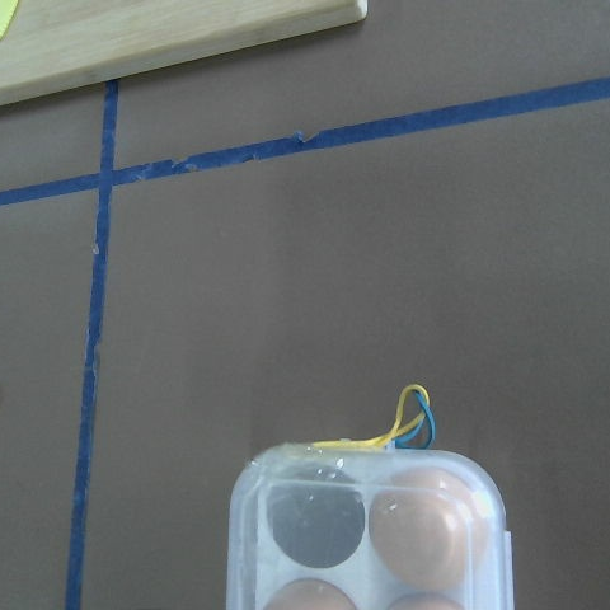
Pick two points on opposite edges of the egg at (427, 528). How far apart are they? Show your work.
Actual size ≈ 4.1 cm
Endpoints: (389, 567), (468, 488)
Size in the image = √((468 - 389)² + (567 - 488)²) = 112 px
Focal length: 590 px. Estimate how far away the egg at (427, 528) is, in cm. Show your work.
Depth = focal length · actual size / size in the image = 590 · 4.1 / 112 = 21.6 cm
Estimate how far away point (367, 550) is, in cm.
21.9
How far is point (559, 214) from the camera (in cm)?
26.3
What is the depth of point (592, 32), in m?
0.27
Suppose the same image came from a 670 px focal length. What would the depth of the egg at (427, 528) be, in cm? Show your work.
Depth = focal length · actual size / size in the image = 670 · 4.1 / 112 = 24.5 cm
